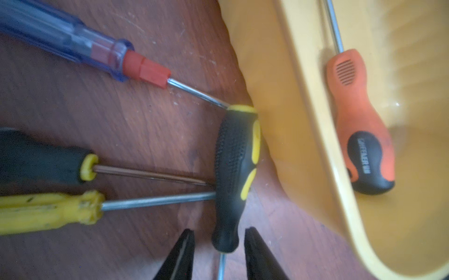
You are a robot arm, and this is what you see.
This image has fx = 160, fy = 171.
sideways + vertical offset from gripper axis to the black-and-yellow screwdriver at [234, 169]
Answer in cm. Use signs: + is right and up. (+0.7, +3.7)
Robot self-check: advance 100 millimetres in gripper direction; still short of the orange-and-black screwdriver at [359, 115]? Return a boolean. false
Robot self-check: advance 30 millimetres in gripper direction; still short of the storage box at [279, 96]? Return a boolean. false
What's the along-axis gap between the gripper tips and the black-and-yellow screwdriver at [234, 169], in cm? 1.0
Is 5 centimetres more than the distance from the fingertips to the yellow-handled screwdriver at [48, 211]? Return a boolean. false
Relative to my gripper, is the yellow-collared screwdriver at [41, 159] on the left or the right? left
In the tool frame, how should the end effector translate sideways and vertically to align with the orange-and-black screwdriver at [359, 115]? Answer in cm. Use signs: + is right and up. (+9.9, +5.5)
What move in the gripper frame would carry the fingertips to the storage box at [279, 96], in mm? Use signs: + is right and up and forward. (+28, +73, +14)
